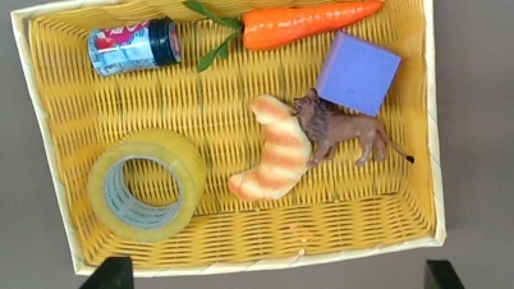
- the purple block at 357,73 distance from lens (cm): 46
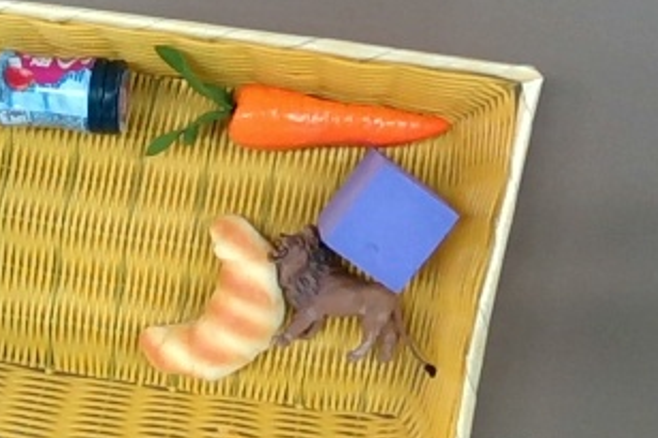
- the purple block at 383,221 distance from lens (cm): 50
